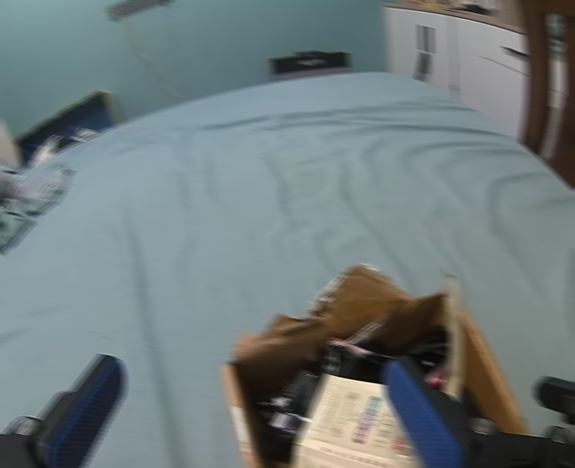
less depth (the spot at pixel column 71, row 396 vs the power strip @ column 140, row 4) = The spot at pixel column 71, row 396.
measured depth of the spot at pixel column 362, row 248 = 14.2 inches.
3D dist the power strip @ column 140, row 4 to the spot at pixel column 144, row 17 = 3.5 inches.
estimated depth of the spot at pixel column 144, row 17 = 50.5 inches.
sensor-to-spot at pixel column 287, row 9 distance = 56.9 inches.
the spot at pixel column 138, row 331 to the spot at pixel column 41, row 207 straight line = 18.5 inches.
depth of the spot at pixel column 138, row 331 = 11.7 inches.
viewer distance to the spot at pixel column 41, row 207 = 21.0 inches.
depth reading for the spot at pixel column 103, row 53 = 52.1 inches.
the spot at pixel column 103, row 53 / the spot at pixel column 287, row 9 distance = 40.7 inches.
